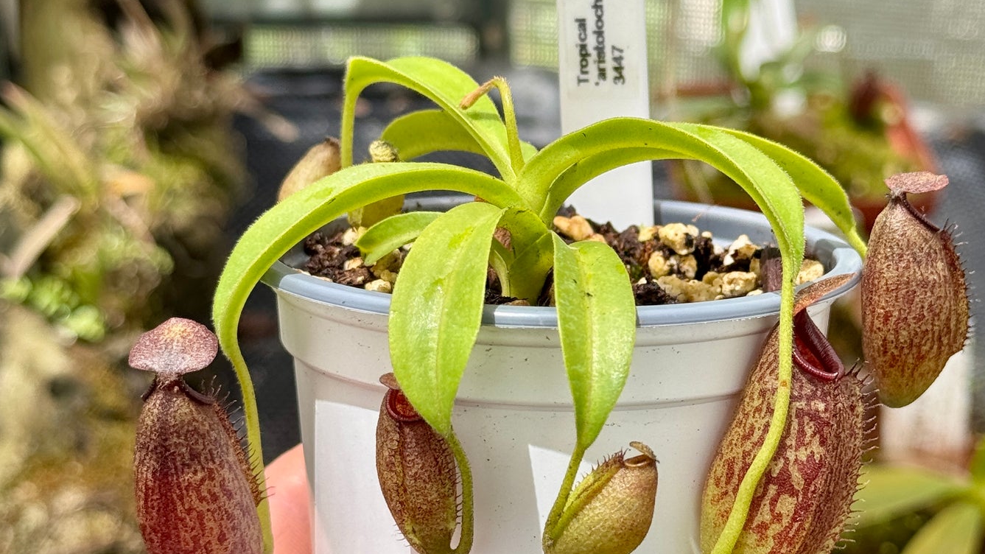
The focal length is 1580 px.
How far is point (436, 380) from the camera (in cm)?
23.2
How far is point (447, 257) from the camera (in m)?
0.244
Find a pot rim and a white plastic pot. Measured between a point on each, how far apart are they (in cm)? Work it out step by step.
Pot rim: at (647, 315), depth ≈ 24.9 cm
White plastic pot: at (516, 452), depth ≈ 25.8 cm
Offset across the image ≈ 3.1 cm
Depth offset = 25.8 − 24.9 = 0.9 cm
Total distance = √(offset across the image² + depth offset²) = √(3.1² + 0.9²) = 3.2 cm
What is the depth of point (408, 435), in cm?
24.4
